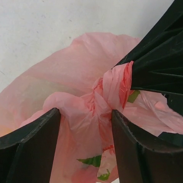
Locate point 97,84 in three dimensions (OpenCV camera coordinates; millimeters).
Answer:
(6, -6, 152)

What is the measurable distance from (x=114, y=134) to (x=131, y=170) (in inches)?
1.95

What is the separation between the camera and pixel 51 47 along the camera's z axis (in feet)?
1.067

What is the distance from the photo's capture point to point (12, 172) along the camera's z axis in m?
0.060

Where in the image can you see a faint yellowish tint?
(6,131)

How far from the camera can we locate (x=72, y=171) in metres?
0.162

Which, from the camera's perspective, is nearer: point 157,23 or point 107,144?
point 157,23

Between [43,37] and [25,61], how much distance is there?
6.0 cm

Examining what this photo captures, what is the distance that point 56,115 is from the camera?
0.429ft

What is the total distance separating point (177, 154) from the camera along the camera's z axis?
0.039 m

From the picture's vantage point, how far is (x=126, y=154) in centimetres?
8.1

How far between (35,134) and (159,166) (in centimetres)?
6.2

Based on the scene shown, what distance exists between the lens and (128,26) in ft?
1.205

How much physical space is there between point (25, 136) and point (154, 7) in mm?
421

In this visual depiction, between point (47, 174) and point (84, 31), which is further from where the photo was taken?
point (84, 31)

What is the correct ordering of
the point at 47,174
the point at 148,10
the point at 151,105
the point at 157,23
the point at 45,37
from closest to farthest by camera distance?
1. the point at 47,174
2. the point at 157,23
3. the point at 151,105
4. the point at 45,37
5. the point at 148,10

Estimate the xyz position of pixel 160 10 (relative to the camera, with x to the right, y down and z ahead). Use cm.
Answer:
(16.5, -19.2, 39.2)

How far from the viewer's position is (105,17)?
36.0cm

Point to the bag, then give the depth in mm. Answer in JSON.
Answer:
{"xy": [90, 126], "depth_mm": 148}
